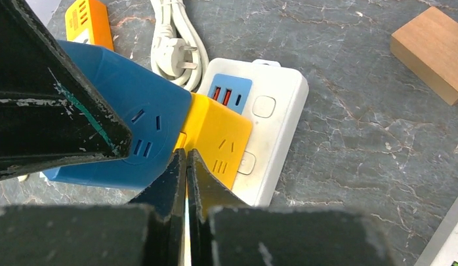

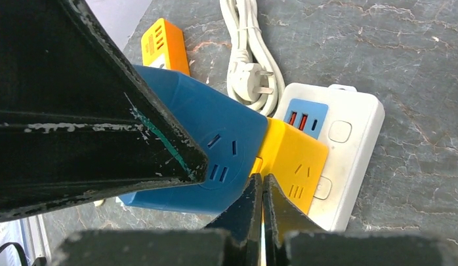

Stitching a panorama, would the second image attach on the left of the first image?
yes
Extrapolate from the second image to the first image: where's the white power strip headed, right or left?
left
